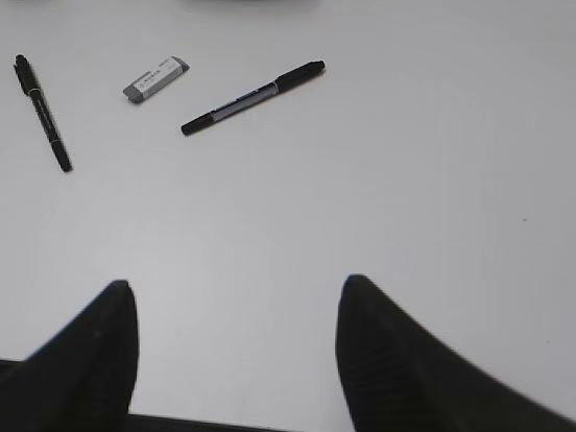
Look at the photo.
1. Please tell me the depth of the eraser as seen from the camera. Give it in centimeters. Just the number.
44.3
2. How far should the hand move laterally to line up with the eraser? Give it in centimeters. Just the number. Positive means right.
-6.4
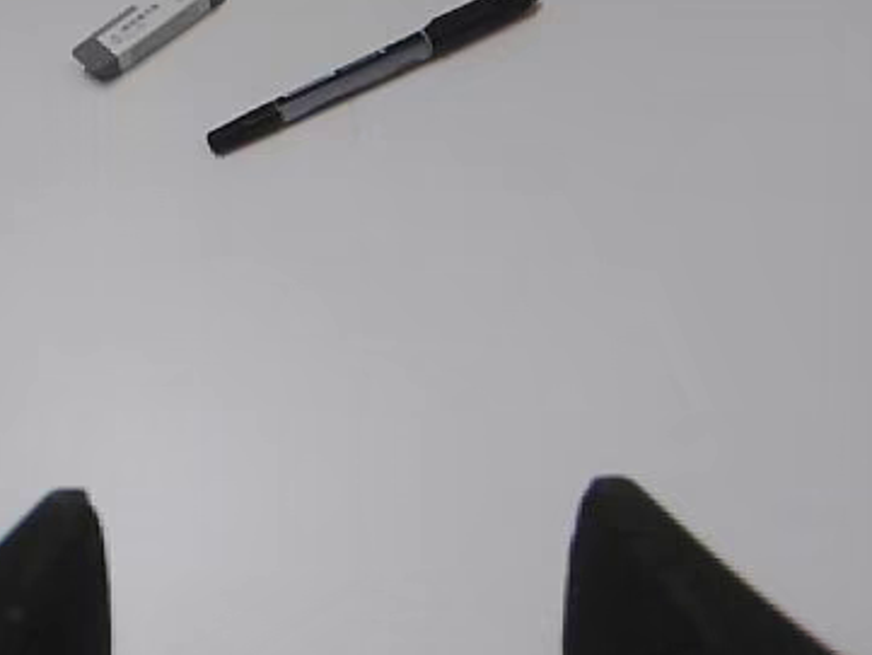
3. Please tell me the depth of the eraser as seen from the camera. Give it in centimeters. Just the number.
44.4
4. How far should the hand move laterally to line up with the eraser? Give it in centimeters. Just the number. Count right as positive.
-6.4
